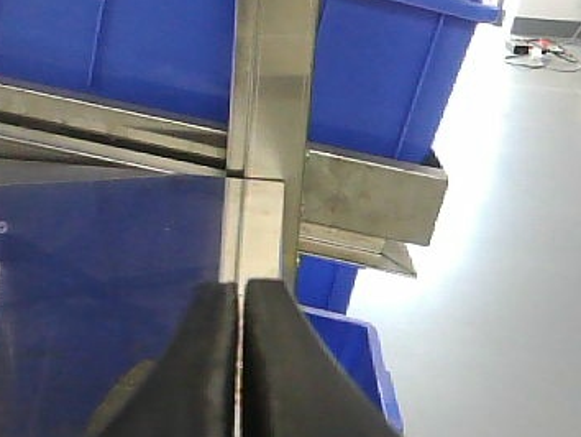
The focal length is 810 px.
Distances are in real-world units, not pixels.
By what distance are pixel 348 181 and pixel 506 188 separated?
217.9cm

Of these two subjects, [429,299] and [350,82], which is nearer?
[350,82]

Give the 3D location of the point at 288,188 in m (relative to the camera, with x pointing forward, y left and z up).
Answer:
(0.665, 0.002, 0.025)

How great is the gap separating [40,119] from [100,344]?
32.2 cm

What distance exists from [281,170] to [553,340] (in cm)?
148.4

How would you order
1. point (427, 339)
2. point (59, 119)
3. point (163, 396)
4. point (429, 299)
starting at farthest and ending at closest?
point (429, 299)
point (427, 339)
point (59, 119)
point (163, 396)

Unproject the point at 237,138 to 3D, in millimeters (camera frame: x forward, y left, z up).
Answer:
(652, 42, 64)

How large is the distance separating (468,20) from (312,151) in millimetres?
176

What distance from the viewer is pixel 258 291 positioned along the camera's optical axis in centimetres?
12.1

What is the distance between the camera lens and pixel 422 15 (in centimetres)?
70.0

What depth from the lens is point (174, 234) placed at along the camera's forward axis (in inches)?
21.99

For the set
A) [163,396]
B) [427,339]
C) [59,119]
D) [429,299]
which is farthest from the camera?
[429,299]

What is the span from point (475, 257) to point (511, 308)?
0.257m

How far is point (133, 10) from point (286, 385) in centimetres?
65.2

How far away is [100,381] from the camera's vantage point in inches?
16.00

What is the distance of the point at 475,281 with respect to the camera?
2195mm

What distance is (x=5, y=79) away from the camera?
0.692 meters

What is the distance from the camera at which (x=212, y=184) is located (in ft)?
2.097

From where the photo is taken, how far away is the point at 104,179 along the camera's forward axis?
63.7 cm

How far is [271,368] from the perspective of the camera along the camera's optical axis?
0.095 meters

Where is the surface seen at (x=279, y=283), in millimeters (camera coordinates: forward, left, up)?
(128, 2, -10)

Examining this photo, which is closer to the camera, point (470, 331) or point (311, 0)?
point (311, 0)

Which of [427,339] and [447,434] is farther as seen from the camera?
[427,339]
